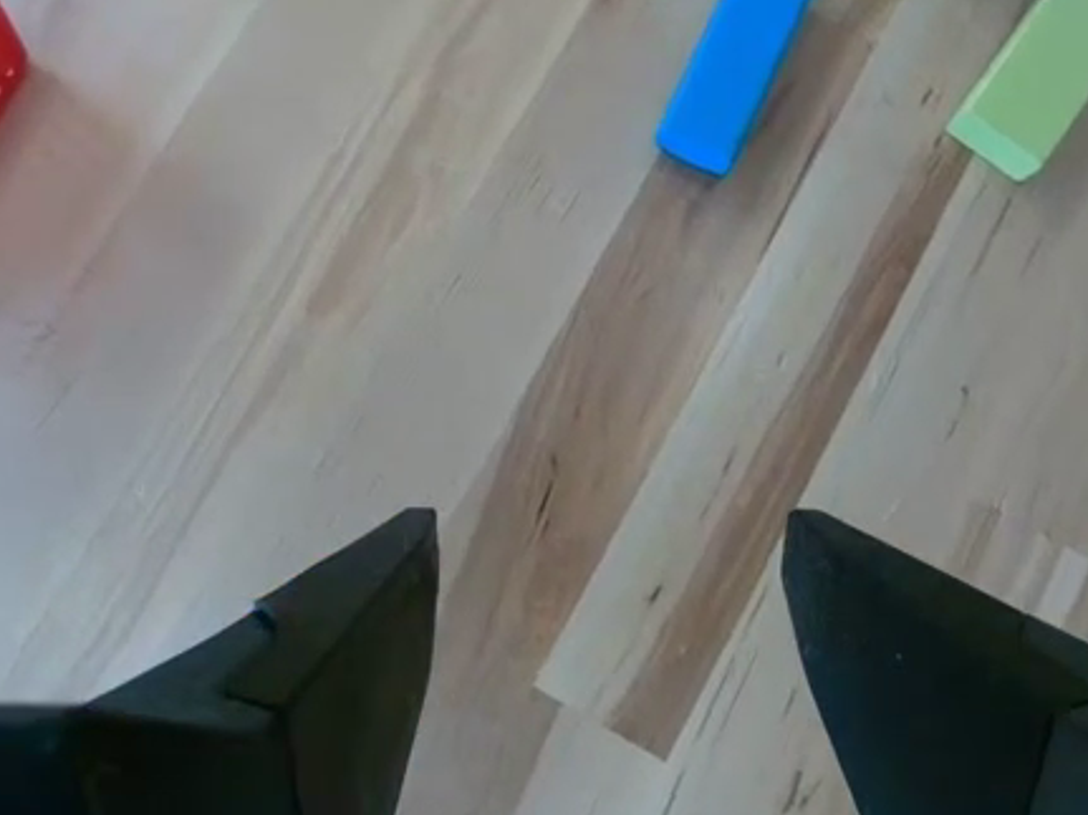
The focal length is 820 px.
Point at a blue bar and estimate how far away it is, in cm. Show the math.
Position in the image: (743, 54)
Edges: (703, 32), (778, 67)
Size in pixels = √((778 − 703)² + (67 − 32)²) = 83 px
True size ≈ 2.5 cm
Depth = focal length × true size / size in pixels = 820 × 2.5 / 83 = 24.7 cm
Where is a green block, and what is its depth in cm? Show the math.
Position in the image: (1043, 71)
Edges: (1003, 48), (1083, 104)
Size in pixels = √((1083 − 1003)² + (104 − 48)²) = 98 px
True size ≈ 3.0 cm
Depth = focal length × true size / size in pixels = 820 × 3.0 / 98 = 25.1 cm
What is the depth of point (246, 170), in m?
0.25
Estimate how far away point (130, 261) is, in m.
0.25
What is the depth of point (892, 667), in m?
0.08
